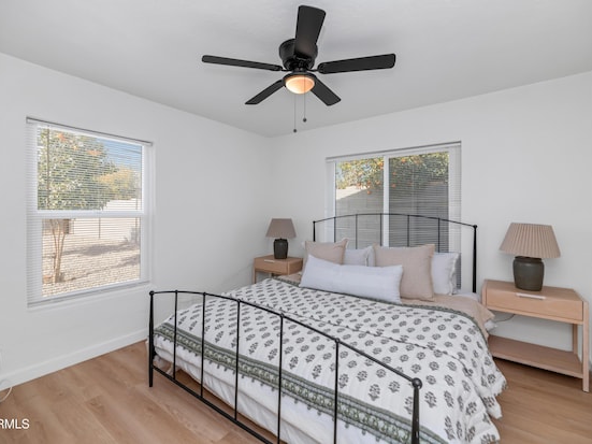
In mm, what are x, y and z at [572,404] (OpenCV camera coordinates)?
(1873, 1237, 2011)

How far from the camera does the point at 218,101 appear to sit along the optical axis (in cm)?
308

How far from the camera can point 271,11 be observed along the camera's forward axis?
1702 millimetres

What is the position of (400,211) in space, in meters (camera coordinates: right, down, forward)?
(1.21, -0.13, 3.47)

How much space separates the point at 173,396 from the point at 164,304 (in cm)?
135

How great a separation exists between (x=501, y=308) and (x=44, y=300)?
3.76 meters

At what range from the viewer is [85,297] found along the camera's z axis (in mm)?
2716

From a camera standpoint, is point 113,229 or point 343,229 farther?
point 343,229

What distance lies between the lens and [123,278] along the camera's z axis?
3.03 m

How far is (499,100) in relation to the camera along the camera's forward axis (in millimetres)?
2797

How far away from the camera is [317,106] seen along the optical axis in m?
3.19

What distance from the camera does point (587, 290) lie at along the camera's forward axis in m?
2.46

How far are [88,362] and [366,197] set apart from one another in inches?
129

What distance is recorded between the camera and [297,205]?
423cm

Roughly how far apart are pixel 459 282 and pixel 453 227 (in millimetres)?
563

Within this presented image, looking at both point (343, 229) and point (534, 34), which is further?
point (343, 229)

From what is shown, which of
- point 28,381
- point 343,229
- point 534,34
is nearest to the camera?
point 534,34

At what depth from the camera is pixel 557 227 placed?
256cm

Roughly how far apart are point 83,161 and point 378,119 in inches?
120

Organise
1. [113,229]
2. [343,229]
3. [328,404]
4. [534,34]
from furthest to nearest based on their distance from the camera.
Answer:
[343,229]
[113,229]
[534,34]
[328,404]

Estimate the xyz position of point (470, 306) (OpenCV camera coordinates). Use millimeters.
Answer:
(1359, 661, 2321)

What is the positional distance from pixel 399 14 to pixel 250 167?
285cm

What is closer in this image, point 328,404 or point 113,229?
point 328,404
